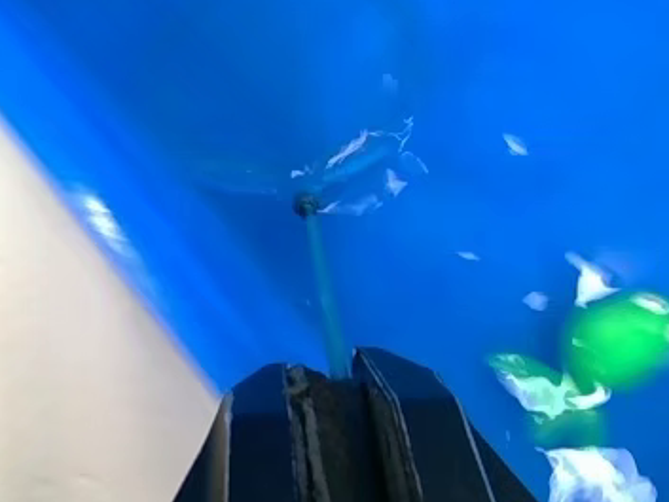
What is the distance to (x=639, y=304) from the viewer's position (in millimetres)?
161

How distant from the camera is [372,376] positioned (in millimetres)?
79

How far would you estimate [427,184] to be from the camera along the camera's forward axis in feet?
0.57

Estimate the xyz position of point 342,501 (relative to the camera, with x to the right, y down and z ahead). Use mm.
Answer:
(1, 22, 65)

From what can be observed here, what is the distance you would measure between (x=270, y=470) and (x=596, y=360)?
11.3 centimetres

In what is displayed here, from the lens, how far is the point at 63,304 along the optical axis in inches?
7.82

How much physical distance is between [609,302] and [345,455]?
109mm

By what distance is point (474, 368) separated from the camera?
162mm

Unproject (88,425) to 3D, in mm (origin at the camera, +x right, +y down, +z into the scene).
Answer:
(-66, 47, 192)

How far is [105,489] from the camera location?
0.615 feet

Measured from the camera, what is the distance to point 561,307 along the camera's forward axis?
0.16m

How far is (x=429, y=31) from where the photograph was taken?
18.4 centimetres

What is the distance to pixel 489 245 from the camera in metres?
0.17

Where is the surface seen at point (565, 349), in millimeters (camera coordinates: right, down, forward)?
(50, 21, 162)

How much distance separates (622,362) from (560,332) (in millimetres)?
14

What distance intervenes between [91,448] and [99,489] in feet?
0.04
